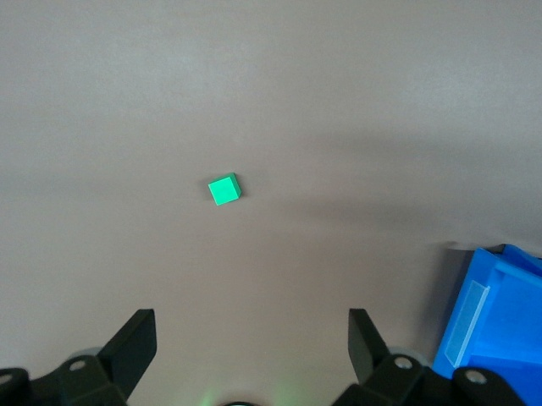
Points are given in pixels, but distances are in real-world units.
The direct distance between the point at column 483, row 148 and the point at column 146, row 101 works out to 49.4 cm.
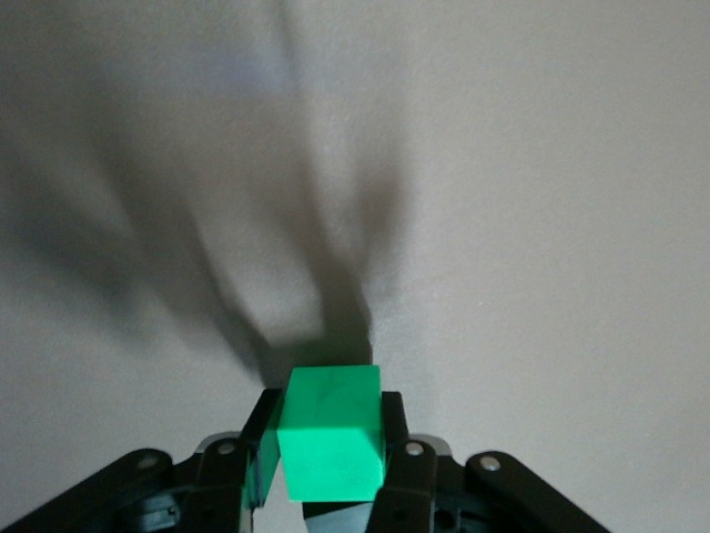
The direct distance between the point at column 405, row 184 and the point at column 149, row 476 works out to 11.1 cm.
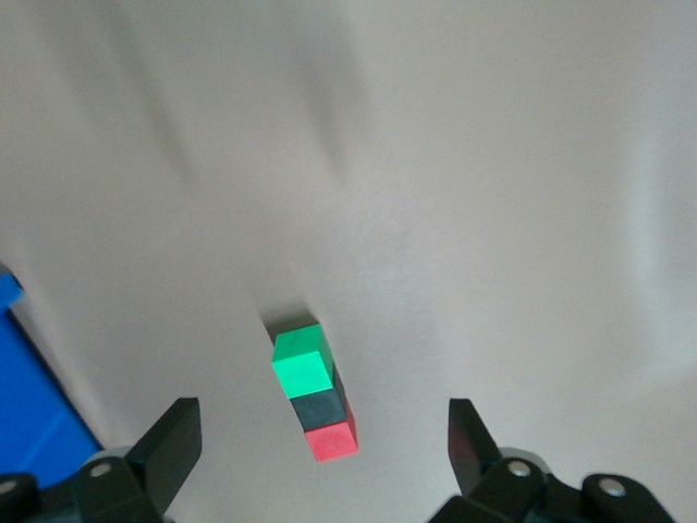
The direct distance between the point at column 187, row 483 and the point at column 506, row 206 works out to 35.3 cm.
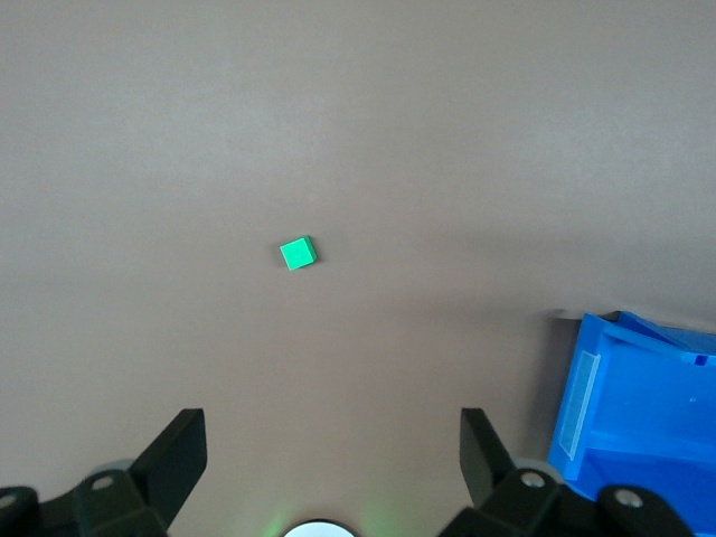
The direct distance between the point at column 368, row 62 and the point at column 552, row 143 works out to 26.0 cm.
